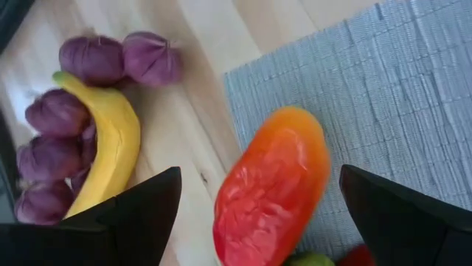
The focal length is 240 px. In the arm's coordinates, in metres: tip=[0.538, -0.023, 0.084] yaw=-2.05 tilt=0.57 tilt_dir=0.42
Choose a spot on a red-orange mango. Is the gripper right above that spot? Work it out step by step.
Red-orange mango: pixel (272, 188)
Spot straight below the gripper: (283, 167)
Error right in the picture: about -0.006 m
Error up in the picture: about -0.012 m
Picture right, in the arm's axes = (cos(yaw), sin(yaw)) = (cos(-2.05), sin(-2.05)) = (-0.461, -0.887)
Picture up, in the arm's axes = (-sin(yaw), cos(yaw)) = (0.887, -0.461)
Move = error right * picture right + error up * picture up = -0.006 * (-0.461, -0.887) + (-0.012) * (0.887, -0.461) = (-0.008, 0.011) m
New position = tip + move = (0.538, -0.023) + (-0.008, 0.011) = (0.530, -0.012) m
Distance to move = sqrt((-0.008)^2 + 0.011^2) = 0.014 m
Lined up (within 0.02 m)? 0.014 < 0.02, so yes
